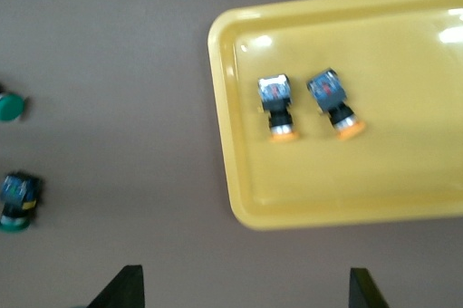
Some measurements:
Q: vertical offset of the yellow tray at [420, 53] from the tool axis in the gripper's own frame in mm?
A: Up: 141 millimetres
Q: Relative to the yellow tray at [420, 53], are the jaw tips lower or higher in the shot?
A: Lower
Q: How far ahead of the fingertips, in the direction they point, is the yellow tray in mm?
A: 266 millimetres
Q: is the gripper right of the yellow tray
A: No
